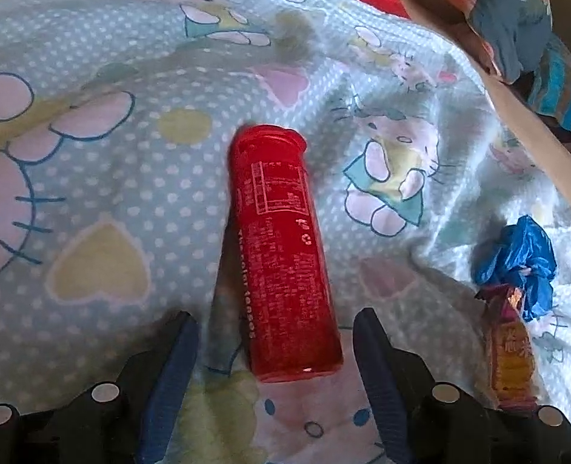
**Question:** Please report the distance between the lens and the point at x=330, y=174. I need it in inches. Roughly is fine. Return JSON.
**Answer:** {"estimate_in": 7}

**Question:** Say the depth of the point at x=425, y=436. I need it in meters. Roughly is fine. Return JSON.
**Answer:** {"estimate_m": 0.07}

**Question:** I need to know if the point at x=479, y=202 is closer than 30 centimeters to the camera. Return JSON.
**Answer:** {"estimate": true}

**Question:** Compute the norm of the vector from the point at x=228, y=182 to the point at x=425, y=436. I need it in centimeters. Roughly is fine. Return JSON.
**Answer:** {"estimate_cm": 10}

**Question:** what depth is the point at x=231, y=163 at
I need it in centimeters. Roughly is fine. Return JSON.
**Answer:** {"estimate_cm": 13}

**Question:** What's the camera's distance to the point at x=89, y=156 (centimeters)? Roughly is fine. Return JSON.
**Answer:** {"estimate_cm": 11}

